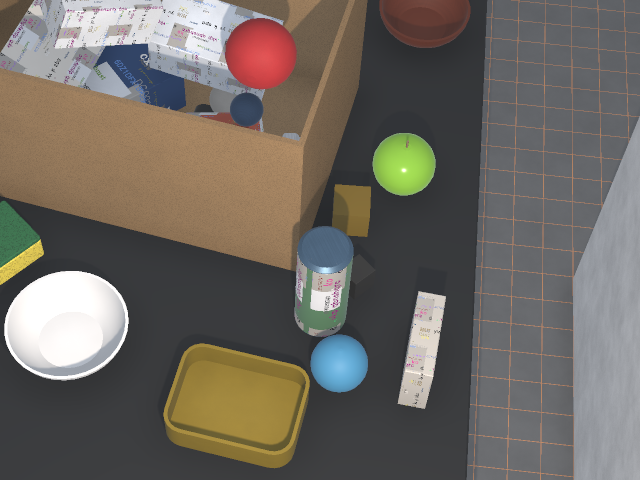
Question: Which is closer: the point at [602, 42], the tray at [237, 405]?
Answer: The tray at [237, 405].

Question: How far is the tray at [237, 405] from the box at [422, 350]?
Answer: I get 0.19 m.

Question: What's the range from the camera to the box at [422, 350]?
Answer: 1.21 m, roughly.

